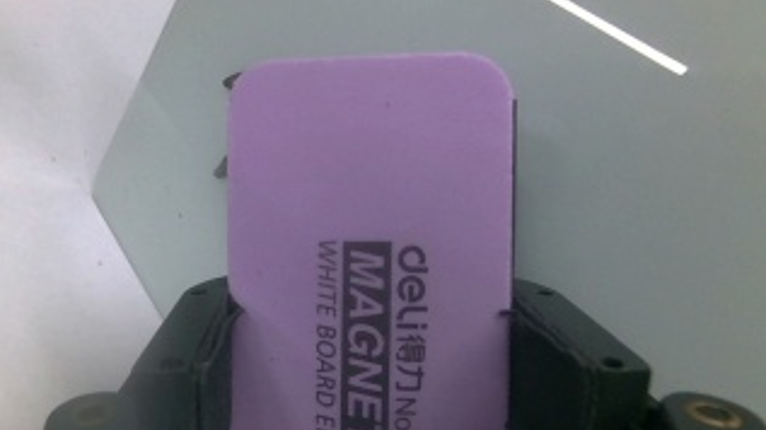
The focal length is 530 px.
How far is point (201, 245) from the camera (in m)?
0.172
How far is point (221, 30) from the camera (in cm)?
16.4
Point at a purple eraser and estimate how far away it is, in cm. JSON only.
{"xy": [373, 136], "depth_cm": 8.1}
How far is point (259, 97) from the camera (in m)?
0.085
